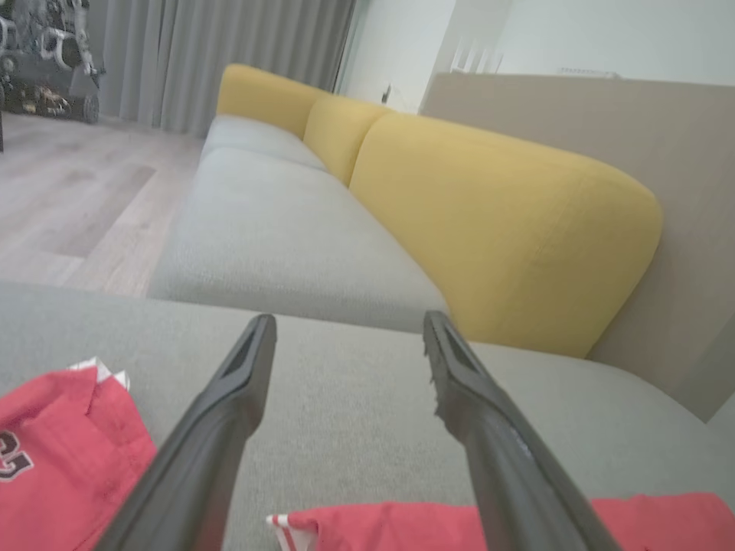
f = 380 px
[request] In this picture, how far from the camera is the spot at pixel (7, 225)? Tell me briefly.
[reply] Depth: 109.3 centimetres.
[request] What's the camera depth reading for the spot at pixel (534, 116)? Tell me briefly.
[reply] Looks like 117.2 centimetres.
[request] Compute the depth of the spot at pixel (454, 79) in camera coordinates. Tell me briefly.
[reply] I'd estimate 162.6 centimetres.
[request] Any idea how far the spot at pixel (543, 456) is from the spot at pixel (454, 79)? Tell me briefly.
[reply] Roughly 181.3 centimetres in a straight line.
